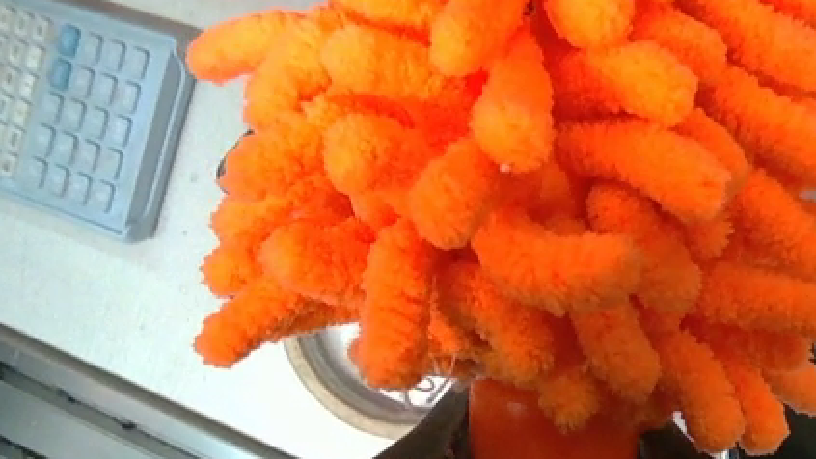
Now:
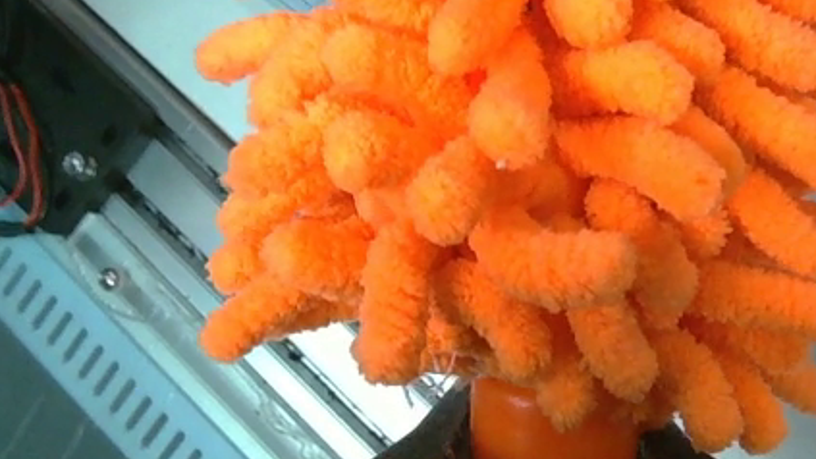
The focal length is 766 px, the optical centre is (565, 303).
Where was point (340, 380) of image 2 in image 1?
out of view
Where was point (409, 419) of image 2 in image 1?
out of view
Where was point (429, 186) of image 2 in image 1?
moved
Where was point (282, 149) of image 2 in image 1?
moved
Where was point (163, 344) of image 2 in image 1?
out of view
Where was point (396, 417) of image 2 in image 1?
out of view
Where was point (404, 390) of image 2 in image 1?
out of view
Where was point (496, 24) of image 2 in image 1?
moved
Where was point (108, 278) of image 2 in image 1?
out of view
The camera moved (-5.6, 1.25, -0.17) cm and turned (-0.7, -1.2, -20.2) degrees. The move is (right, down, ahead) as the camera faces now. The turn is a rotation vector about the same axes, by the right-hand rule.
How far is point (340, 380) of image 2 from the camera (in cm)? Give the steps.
In image 1: out of view, so can't triangulate
Estimated depth ≈ 30.7 cm
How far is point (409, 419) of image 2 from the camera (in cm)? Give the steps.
In image 1: out of view, so can't triangulate
Estimated depth ≈ 30.0 cm
